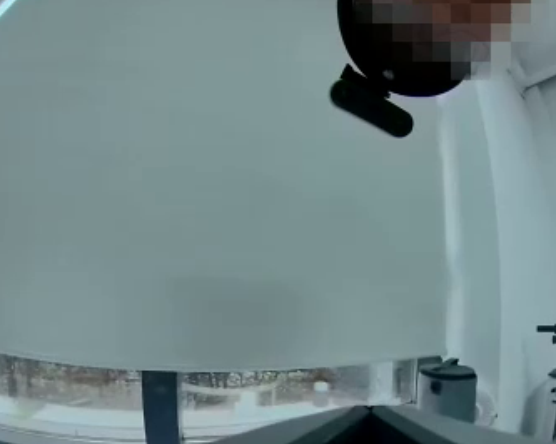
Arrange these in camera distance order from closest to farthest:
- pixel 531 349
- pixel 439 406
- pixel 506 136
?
pixel 439 406, pixel 531 349, pixel 506 136

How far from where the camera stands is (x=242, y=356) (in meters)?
0.516

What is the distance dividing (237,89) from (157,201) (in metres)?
0.362

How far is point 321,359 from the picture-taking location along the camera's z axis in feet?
1.847

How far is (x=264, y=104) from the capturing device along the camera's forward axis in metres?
0.702

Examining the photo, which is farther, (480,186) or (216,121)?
(480,186)

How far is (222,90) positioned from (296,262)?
485mm

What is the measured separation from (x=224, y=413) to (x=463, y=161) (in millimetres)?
1281

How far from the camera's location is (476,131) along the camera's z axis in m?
0.832

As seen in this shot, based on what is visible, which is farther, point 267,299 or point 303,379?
point 303,379

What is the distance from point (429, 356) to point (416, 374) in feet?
0.595

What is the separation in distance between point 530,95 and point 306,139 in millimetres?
2069

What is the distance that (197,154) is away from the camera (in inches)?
23.93

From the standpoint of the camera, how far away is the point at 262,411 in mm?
686

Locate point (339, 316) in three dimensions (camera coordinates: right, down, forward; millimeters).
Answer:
(153, 244, 609)

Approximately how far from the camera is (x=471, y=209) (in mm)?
778

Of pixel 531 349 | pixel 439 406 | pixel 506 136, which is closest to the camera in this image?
pixel 439 406

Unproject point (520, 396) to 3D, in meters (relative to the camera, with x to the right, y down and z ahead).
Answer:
(0.931, 0.678, 0.533)

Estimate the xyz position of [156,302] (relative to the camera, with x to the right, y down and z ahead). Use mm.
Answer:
(-252, 151, 497)

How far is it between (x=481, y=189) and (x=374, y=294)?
1.982ft

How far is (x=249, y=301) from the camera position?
0.554m

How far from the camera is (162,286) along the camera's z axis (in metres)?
0.510
